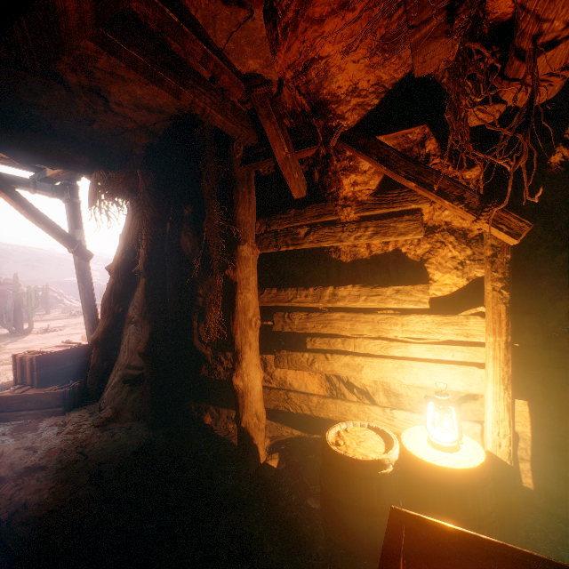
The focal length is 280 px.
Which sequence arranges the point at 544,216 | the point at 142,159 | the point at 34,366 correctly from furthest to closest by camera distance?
1. the point at 34,366
2. the point at 142,159
3. the point at 544,216

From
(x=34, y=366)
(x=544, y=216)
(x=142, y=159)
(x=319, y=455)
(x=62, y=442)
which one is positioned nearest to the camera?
(x=544, y=216)

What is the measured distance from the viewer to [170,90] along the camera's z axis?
242 centimetres

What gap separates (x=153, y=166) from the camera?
13.3ft

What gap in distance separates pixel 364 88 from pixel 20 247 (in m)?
106

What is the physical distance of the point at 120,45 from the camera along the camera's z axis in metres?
1.96

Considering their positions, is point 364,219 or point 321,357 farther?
point 321,357

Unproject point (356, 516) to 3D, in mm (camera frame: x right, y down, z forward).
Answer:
(524, 1696, 2084)

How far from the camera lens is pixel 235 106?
10.00ft

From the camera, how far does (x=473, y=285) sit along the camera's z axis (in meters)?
2.84

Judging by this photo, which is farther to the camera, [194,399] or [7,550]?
[194,399]

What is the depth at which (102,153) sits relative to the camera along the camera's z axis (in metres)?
4.00

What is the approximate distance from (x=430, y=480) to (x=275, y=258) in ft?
9.49

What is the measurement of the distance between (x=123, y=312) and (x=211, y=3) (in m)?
4.94

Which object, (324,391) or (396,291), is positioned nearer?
(396,291)

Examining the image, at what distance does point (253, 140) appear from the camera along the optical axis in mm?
3344

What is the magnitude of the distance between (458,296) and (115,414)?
539 centimetres

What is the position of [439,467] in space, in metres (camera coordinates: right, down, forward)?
(1.10, 1.29, 2.02)

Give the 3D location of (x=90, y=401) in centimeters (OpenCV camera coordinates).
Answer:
(-389, 234, 569)

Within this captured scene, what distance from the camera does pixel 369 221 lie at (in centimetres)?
306

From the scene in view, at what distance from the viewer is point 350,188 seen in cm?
306

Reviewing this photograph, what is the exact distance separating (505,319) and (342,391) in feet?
7.12

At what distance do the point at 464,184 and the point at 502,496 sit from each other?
2640 mm
